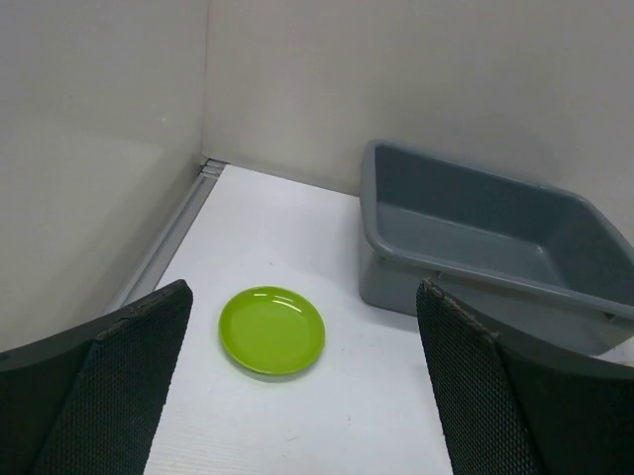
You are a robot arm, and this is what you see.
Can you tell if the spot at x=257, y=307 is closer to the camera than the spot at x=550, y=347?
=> no
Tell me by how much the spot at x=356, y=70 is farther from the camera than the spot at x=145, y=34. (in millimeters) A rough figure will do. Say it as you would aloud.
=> two hundred forty-nine millimetres
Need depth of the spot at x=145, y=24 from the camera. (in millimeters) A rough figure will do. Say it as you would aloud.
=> four hundred eighty-nine millimetres
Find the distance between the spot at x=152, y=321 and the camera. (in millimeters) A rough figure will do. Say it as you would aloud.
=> one hundred thirteen millimetres
